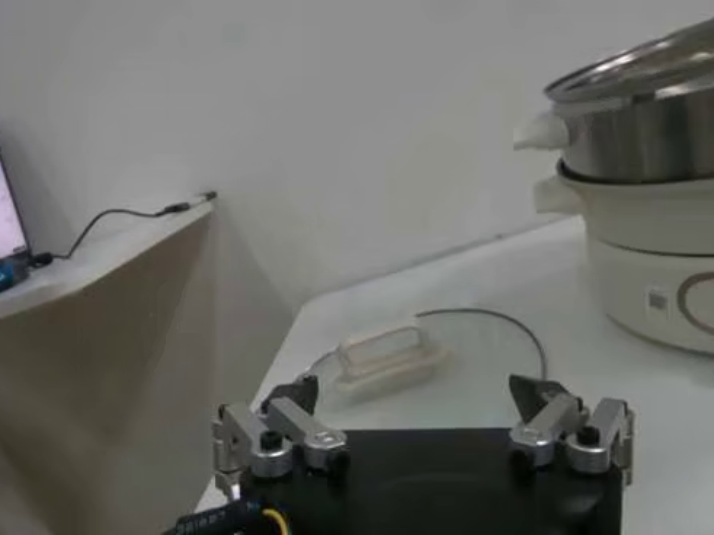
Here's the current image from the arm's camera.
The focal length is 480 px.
How far away from the viewer does the spot at pixel (214, 121) sit? The camera is 74.0 cm from the spot at pixel (214, 121).
How far is the spot at pixel (125, 83) from me, looking through this camera? 73.7 cm.
is the spot at pixel (44, 324) further away than 200 cm from cam no
I'd like the distance from the camera to the spot at pixel (547, 304). 50.9 cm or so.
Which is nearest the camera out of the spot at pixel (165, 253) and the spot at pixel (535, 272)? The spot at pixel (535, 272) is closer.
What depth would a depth sensor at the camera report for the spot at pixel (55, 374)? About 93.3 cm.
What is the direct line distance between the spot at pixel (165, 253) and the spot at pixel (44, 324)? Approximately 28.7 cm.
